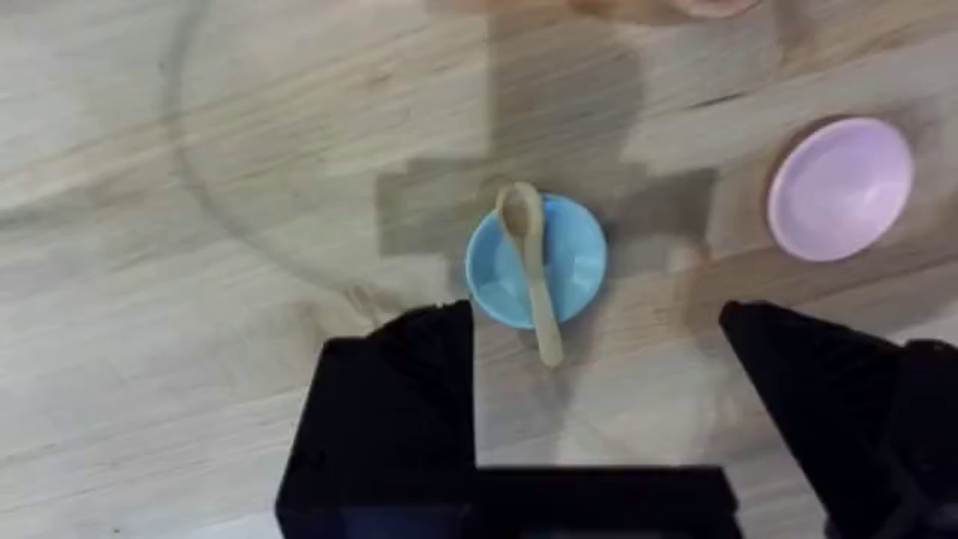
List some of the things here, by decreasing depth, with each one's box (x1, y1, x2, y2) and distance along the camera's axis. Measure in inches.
- light blue bowl: [466, 195, 608, 329]; 12.1 in
- pink bowl: [768, 118, 915, 262]; 12.0 in
- wooden spoon: [495, 183, 563, 367]; 11.2 in

